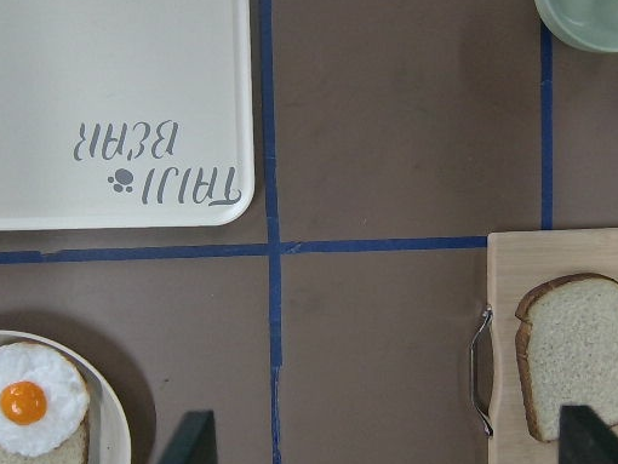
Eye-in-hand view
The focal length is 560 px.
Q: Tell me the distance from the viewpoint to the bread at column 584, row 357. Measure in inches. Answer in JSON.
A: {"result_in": 18.8}
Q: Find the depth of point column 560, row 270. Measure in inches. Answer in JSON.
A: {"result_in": 18.6}
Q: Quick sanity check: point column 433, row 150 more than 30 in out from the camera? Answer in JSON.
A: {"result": false}
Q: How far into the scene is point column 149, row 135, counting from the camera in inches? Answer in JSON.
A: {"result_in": 18.3}
